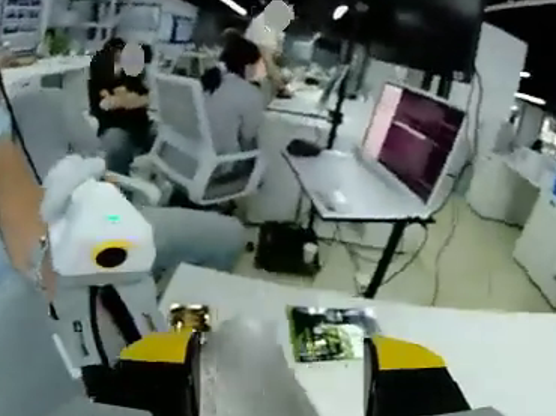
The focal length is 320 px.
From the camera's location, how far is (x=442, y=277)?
1996mm

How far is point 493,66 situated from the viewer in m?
2.970

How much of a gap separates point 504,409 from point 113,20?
598.0 centimetres

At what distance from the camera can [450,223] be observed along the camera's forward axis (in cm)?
280.7

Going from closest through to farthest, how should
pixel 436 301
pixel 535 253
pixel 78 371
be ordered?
1. pixel 78 371
2. pixel 436 301
3. pixel 535 253

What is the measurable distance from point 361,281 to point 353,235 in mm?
439

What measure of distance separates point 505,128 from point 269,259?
3.230 m

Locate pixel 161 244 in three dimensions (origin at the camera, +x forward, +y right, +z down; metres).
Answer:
(0.952, -0.366, 0.116)

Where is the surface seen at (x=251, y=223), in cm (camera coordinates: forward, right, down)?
(204.4, -16.8, 9.8)

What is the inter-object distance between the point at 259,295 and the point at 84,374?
0.383 meters

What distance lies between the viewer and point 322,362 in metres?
0.423

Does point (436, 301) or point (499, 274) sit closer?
point (436, 301)

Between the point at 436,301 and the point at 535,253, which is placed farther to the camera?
the point at 535,253

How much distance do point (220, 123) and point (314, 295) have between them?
1.082 m

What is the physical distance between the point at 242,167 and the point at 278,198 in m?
0.432

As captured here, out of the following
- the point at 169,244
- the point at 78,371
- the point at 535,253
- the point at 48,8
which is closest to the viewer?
the point at 78,371

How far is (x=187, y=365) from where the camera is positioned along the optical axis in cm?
8.2

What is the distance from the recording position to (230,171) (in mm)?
1505

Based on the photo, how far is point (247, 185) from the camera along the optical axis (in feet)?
4.990

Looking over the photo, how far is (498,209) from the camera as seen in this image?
2.880 m

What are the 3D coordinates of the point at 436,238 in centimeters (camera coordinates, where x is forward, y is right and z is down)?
(246.5, 134.5, 26.9)

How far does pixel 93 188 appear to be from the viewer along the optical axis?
0.183 metres

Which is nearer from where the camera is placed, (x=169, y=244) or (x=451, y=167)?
(x=451, y=167)
